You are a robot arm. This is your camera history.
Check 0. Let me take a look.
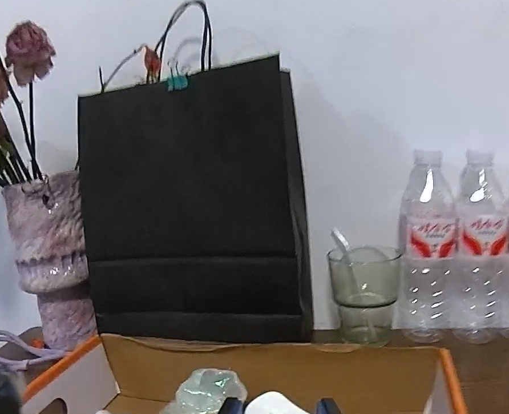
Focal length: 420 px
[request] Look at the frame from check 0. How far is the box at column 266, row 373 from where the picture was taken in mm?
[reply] About 336 millimetres
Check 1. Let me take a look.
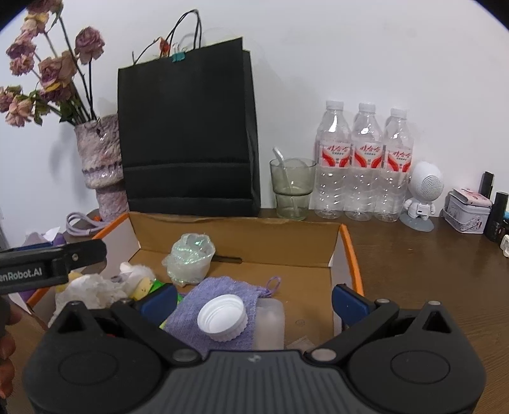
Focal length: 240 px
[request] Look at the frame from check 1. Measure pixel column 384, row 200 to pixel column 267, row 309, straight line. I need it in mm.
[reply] About 339 millimetres
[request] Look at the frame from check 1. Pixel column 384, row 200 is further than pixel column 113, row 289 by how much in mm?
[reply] About 228 millimetres
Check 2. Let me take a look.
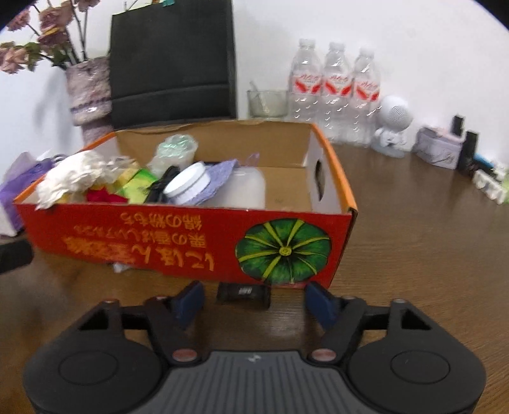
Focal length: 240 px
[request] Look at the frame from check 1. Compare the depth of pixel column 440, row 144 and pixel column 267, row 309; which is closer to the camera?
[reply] Pixel column 267, row 309
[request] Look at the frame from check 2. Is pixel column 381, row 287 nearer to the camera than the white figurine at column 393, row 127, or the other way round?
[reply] Pixel column 381, row 287
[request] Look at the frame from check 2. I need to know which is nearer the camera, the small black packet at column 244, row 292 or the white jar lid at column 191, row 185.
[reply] The small black packet
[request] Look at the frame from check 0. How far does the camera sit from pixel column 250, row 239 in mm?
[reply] About 418 millimetres
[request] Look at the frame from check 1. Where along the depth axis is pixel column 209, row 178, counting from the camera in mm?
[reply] About 375 millimetres
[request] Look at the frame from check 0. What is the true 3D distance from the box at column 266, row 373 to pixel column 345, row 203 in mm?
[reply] About 243 millimetres
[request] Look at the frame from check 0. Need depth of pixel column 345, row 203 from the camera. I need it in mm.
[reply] About 505 millimetres
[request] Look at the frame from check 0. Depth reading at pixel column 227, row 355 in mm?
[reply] About 345 millimetres
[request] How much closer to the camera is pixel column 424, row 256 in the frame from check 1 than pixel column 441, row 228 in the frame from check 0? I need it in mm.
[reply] 106 millimetres
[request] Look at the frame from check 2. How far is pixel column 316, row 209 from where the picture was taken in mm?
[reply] About 222 millimetres
